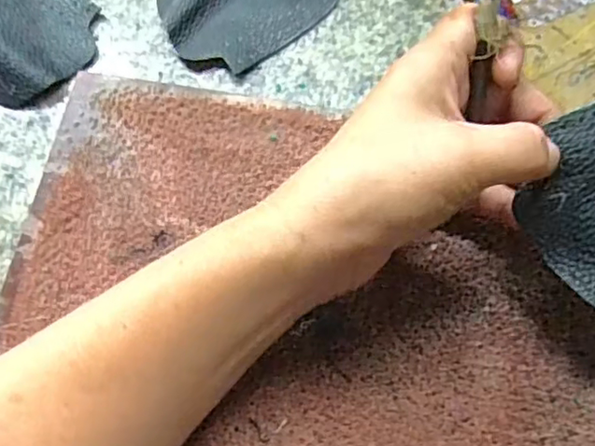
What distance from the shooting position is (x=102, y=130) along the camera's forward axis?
0.302m

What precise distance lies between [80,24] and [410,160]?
23.3 cm

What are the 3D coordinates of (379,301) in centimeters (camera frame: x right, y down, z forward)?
(3.6, 3.5, 26.8)

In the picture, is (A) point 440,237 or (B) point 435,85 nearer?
(B) point 435,85

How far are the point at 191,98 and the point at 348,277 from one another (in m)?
0.133

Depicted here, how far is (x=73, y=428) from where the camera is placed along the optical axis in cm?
20.1

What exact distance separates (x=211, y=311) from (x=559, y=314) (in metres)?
0.154

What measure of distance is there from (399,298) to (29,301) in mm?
166

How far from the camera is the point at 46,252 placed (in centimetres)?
27.9

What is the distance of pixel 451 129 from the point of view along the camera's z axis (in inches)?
8.62

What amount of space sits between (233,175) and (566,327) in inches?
6.43

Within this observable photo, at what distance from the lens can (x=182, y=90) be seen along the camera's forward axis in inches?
12.23

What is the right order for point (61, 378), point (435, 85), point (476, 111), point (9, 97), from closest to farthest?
point (61, 378) → point (435, 85) → point (476, 111) → point (9, 97)

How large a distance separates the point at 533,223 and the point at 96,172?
198 millimetres

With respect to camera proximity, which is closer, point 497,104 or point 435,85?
point 435,85

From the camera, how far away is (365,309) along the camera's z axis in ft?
0.878

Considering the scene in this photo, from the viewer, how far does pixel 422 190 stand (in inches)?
8.29

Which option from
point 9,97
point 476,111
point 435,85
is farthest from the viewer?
point 9,97

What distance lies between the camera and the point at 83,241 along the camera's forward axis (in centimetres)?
28.2

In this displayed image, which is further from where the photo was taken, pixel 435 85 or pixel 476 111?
pixel 476 111

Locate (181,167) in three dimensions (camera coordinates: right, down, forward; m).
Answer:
(-0.056, -0.026, 0.295)

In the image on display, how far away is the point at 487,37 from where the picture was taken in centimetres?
24.1

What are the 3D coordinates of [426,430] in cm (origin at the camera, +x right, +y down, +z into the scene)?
(5.3, 8.6, 25.0)
